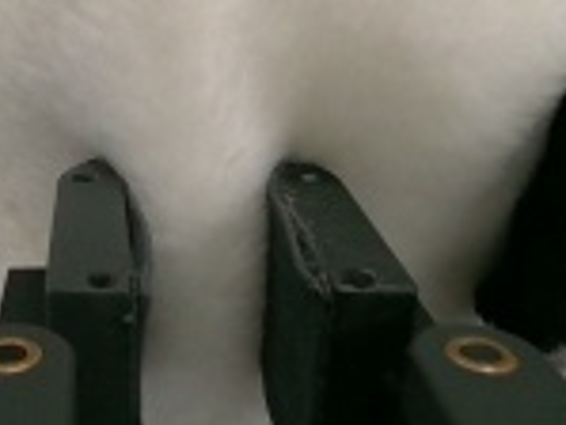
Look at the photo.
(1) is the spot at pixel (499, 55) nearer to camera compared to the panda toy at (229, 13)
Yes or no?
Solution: no
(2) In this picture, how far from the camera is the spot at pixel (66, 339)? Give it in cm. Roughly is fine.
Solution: 7 centimetres
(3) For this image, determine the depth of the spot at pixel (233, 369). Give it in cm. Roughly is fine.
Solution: 12 centimetres
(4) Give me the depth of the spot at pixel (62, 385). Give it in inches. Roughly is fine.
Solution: 3 inches
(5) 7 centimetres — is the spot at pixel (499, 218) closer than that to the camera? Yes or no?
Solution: no
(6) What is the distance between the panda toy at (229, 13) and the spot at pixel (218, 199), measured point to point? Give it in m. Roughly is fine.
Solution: 0.02 metres
